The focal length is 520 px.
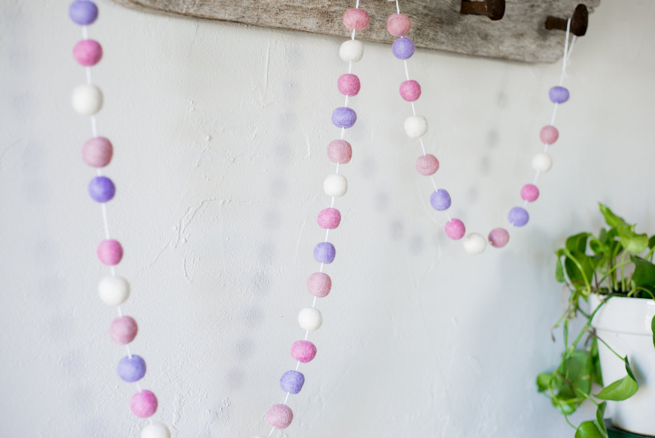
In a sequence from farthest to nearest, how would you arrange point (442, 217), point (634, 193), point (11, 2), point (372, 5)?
point (634, 193) → point (442, 217) → point (372, 5) → point (11, 2)

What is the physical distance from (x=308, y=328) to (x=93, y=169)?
0.29 meters

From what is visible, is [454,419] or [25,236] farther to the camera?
[454,419]

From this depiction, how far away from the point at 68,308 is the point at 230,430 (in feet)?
0.79

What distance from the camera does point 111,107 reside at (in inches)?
21.6

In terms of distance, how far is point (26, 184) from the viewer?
20.3 inches

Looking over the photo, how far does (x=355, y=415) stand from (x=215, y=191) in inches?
14.1

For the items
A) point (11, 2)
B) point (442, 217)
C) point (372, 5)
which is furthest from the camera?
point (442, 217)

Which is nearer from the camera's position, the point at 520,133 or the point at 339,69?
the point at 339,69

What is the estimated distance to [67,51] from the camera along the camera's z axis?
0.52 meters

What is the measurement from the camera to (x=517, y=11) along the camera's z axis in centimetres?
78

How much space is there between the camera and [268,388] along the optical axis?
2.15 feet

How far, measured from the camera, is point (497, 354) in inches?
33.2

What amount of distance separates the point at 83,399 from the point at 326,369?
0.29m

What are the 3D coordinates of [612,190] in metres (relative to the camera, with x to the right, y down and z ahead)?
(0.53, -0.05, 0.97)

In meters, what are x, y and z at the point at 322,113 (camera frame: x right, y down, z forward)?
(-0.01, -0.13, 0.67)

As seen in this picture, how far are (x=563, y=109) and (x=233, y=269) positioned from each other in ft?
2.08

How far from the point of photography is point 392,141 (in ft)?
2.36

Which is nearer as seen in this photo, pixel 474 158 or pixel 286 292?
pixel 286 292

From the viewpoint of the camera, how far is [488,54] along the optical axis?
30.4 inches

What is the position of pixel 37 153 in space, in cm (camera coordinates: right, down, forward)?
(-29, -6, 52)

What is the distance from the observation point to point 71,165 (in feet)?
1.75

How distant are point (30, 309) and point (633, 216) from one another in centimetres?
100
